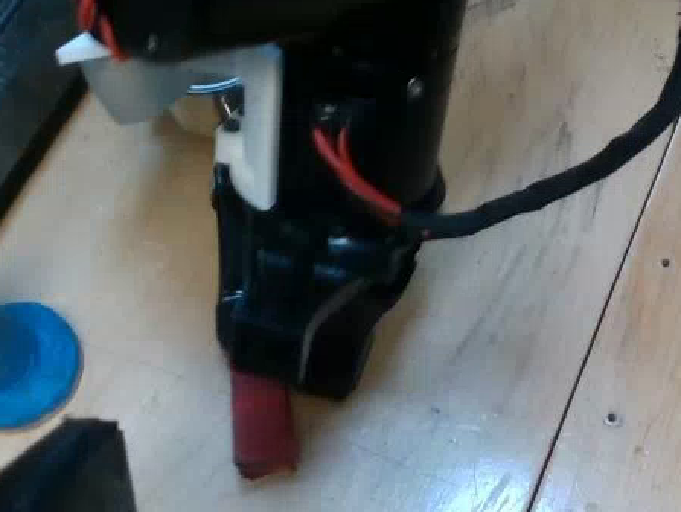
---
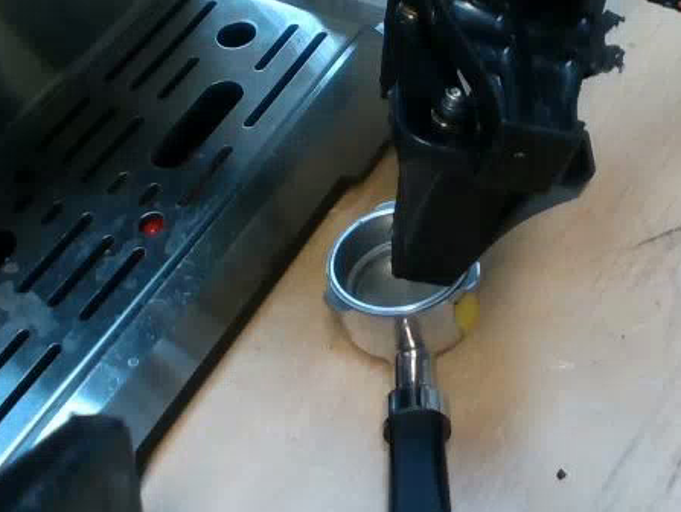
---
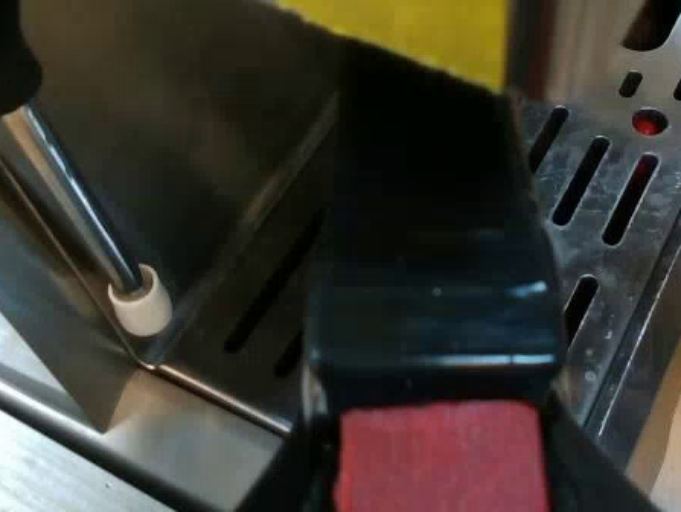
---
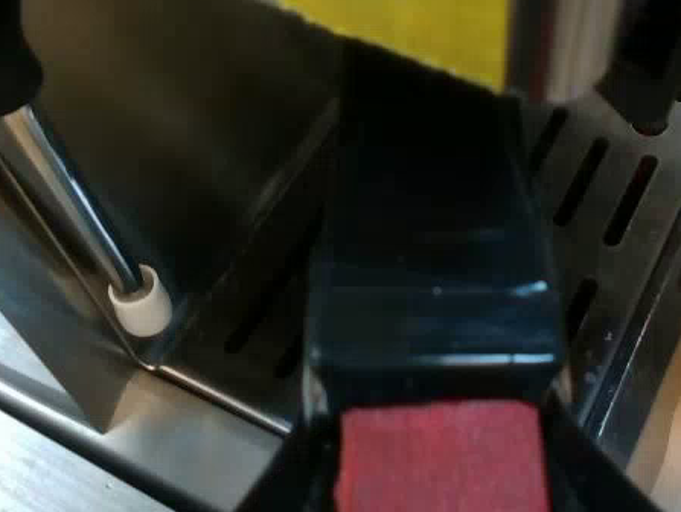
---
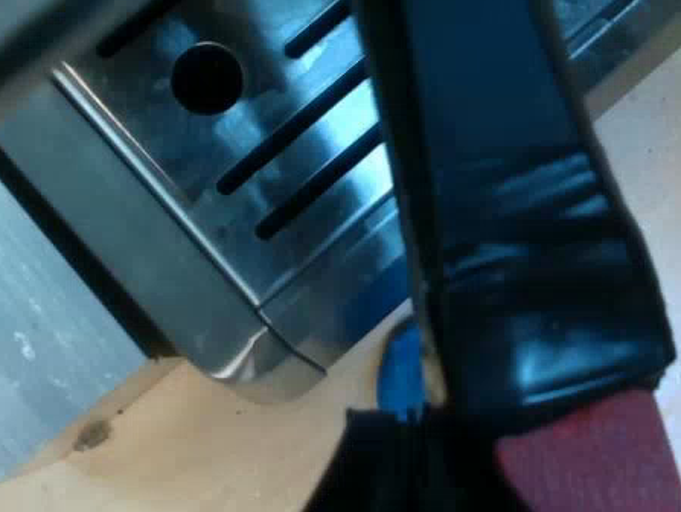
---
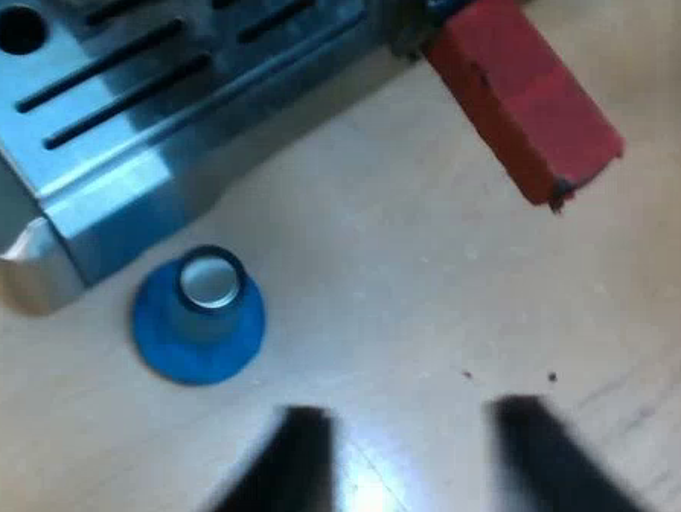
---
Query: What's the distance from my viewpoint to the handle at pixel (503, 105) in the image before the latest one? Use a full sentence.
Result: The camera sees the handle at pixel (503, 105) in the image before the latest one at a depth of 4.1 inches.
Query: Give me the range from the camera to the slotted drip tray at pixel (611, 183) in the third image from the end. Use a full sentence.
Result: The distance between the lens and the slotted drip tray at pixel (611, 183) in the third image from the end is 10.9 inches.
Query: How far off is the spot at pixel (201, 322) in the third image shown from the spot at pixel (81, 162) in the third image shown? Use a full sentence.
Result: Taking depth into account, the spot at pixel (81, 162) in the third image shown and the spot at pixel (201, 322) in the third image shown are 2.9 inches apart.
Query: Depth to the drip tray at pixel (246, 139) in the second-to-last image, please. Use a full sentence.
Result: In camera coordinates, the drip tray at pixel (246, 139) in the second-to-last image has a depth of 9.5 inches.
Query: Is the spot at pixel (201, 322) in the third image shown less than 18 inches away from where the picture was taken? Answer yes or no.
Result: yes
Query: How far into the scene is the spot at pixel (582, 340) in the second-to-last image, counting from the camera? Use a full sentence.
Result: Measured from the camera, the spot at pixel (582, 340) in the second-to-last image is 4.0 inches away.
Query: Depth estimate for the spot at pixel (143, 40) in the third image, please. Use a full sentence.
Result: Seen from the camera, the spot at pixel (143, 40) in the third image lies at a depth of 8.1 inches.
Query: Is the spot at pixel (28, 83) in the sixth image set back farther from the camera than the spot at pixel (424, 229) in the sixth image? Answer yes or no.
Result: no
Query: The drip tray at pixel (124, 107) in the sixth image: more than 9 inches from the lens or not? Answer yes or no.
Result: yes
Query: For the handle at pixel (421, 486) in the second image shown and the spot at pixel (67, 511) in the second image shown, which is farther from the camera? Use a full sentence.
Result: Of the handle at pixel (421, 486) in the second image shown and the spot at pixel (67, 511) in the second image shown, the camera is farther from the handle at pixel (421, 486) in the second image shown.
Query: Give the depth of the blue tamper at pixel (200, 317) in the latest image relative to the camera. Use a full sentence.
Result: As far as I can tell, the blue tamper at pixel (200, 317) in the latest image is 12.0 inches from the camera.
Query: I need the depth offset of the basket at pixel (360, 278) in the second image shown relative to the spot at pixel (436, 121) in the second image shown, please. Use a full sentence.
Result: The additional distance from the camera to the basket at pixel (360, 278) in the second image shown, beyond the spot at pixel (436, 121) in the second image shown, is 5.9 inches.
